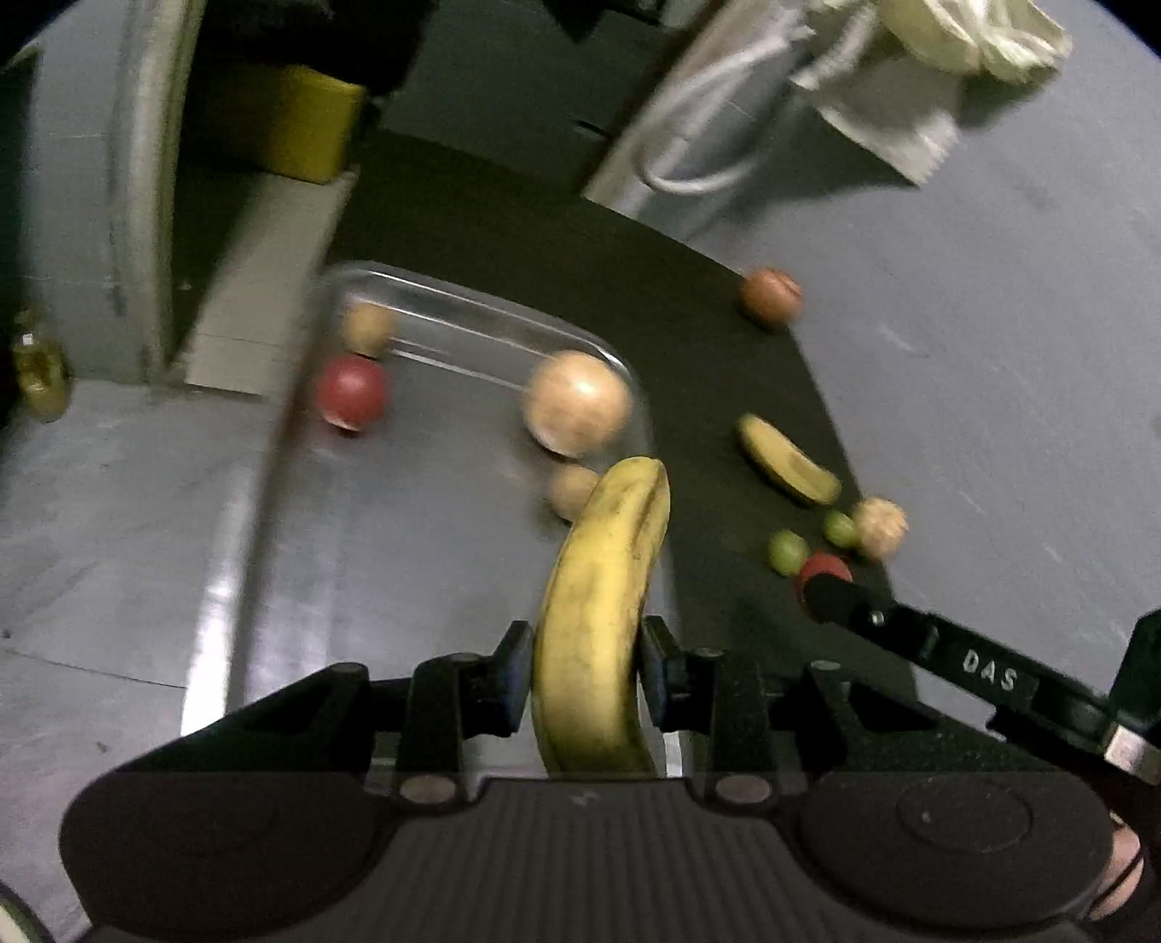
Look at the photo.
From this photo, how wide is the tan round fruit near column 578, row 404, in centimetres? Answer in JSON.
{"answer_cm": 5.4}

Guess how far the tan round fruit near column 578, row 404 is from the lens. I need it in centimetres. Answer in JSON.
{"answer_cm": 26.5}

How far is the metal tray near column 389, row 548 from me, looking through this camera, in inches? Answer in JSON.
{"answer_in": 8.8}

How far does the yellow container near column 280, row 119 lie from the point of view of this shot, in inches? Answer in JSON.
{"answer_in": 42.9}

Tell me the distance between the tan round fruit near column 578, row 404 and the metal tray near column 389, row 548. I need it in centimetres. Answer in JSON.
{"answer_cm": 11.5}

